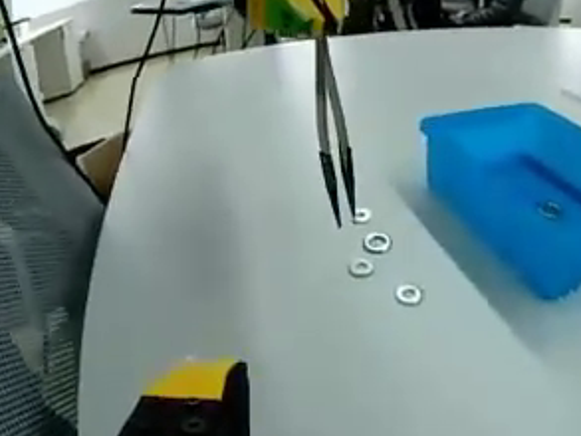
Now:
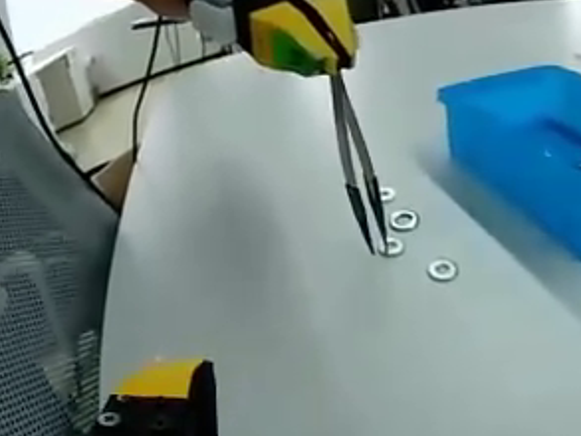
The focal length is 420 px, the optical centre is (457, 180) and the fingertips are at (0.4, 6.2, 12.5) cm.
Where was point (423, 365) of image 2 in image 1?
[383, 383]
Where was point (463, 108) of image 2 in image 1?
[443, 140]
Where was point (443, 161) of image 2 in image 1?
[420, 189]
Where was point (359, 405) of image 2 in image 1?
[321, 414]
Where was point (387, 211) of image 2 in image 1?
[362, 228]
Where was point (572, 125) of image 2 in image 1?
[547, 164]
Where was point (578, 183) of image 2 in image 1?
[544, 224]
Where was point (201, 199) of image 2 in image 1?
[184, 196]
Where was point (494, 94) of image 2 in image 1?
[475, 129]
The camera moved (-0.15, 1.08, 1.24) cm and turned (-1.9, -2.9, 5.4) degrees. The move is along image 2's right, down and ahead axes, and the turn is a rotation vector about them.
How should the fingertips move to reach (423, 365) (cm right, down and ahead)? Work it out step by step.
In image 1: (383, 383)
Lens distortion: too large to triangulate
Depth by eye: about 17.0 cm
Right of the camera: about -1.5 cm
Down from the camera: about 8.1 cm
Offset = (right, down, depth) - fingertips = (-1.5, 8.1, 17.0) - (0.4, 6.2, 12.5) = (-1.9, 1.9, 4.5) cm
Between the fingers? no
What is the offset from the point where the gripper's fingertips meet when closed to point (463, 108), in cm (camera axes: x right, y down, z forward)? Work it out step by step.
In image 1: (443, 140)
Lens distortion: too large to triangulate
Depth by eye: about 28.2 cm
Right of the camera = (x - centre x) * depth / focal length = (463 - 457) * 28.2 / 420 = 0.4 cm
Down from the camera = (y - centre y) * depth / focal length = (108 - 180) * 28.2 / 420 = -4.8 cm
Offset = (right, down, depth) - fingertips = (0.4, -4.8, 28.2) - (0.4, 6.2, 12.5) = (0.0, -11.0, 15.7) cm
Between the fingers? no
